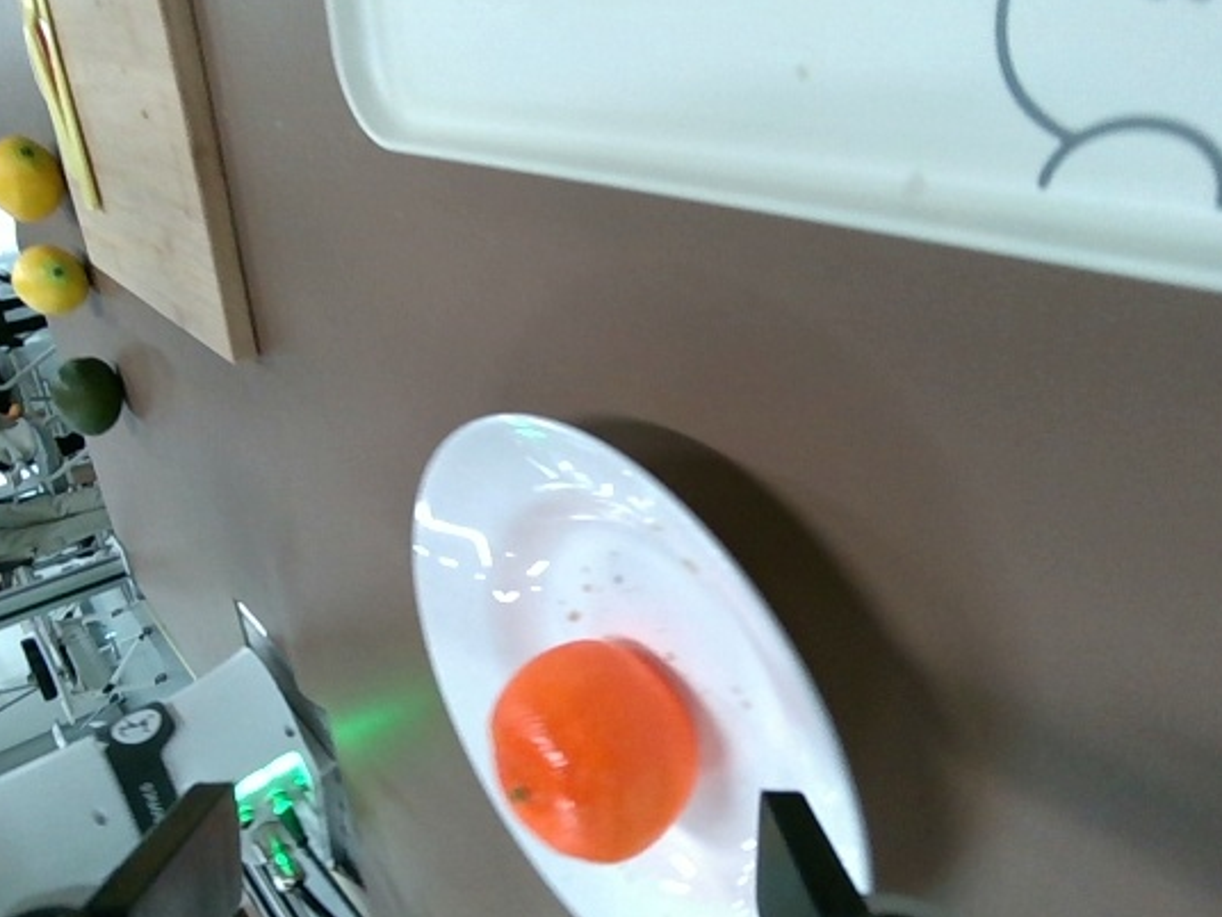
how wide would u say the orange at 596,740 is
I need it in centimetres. Around 6.9cm.
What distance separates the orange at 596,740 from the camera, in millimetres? Around 277mm.
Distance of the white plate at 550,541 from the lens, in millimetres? Around 327mm.
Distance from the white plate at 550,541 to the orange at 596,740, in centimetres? Around 7.9cm.
